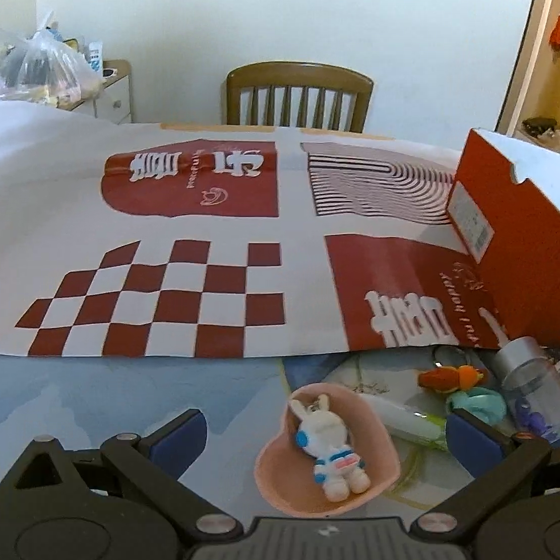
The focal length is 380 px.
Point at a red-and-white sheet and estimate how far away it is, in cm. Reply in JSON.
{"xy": [77, 235], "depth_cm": 30.4}
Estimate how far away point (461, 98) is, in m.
1.116
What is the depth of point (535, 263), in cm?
25.4
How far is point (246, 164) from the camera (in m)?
0.416
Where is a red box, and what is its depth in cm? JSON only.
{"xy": [539, 219], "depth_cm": 24.7}
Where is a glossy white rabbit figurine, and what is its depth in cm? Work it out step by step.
Location: (321, 435)
Opposite edges: (309, 454), (347, 436)
Size in the image = √((347 - 309)² + (454 - 436)²) = 42 px
True size ≈ 2.2 cm
Distance = focal length · true size / size in the image = 380 · 2.2 / 42 = 19.9 cm
